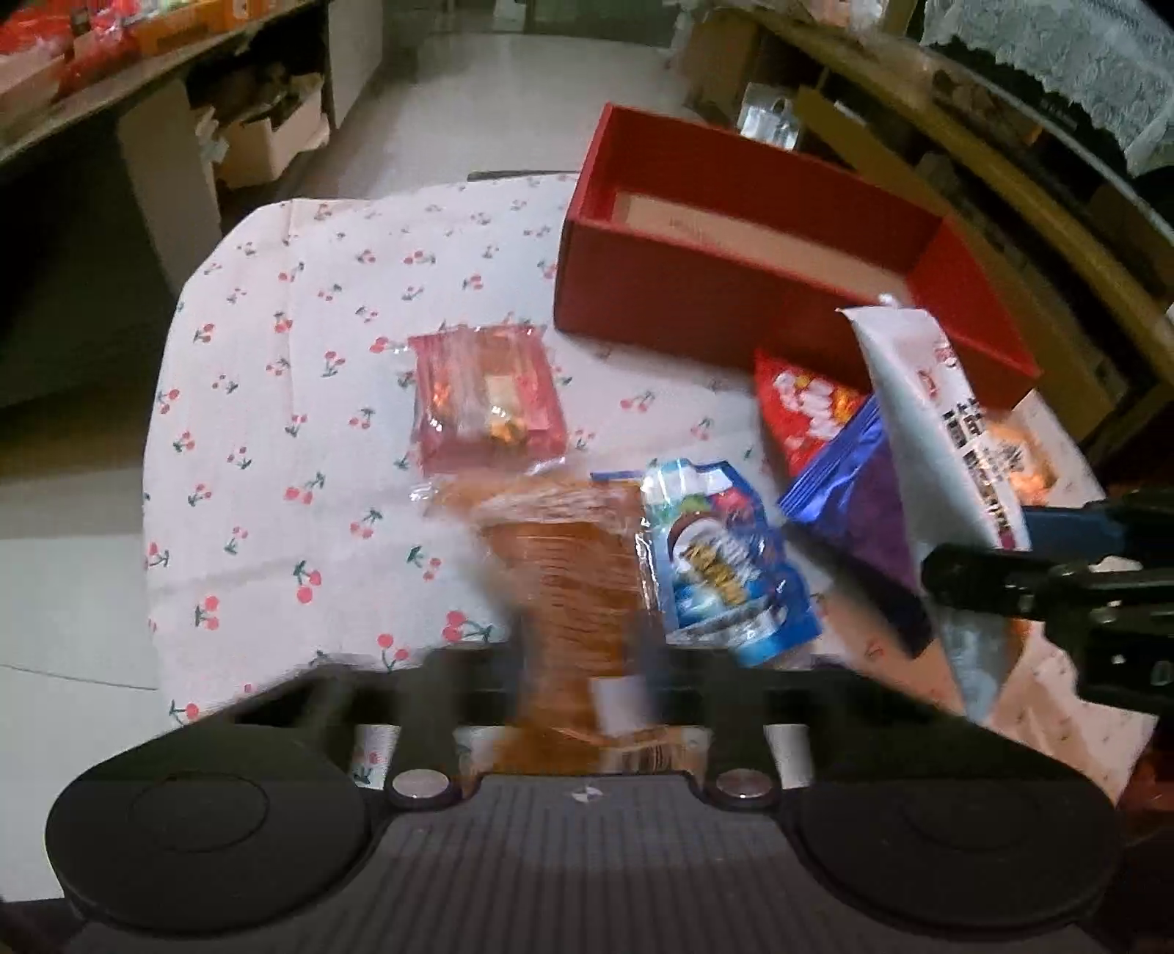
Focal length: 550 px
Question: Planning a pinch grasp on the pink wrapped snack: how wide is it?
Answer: About 6.1 cm.

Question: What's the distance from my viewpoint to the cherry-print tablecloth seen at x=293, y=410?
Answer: About 23.0 cm.

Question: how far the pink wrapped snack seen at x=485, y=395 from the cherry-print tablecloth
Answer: About 9.7 cm.

